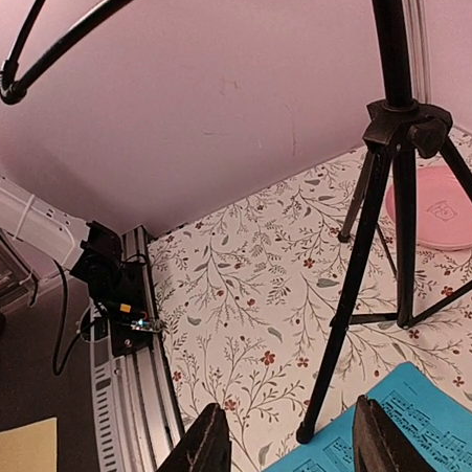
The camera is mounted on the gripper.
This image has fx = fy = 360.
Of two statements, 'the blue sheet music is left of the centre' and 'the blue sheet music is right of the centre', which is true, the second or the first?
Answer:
the second
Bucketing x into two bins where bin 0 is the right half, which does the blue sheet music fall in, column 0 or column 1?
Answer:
column 0
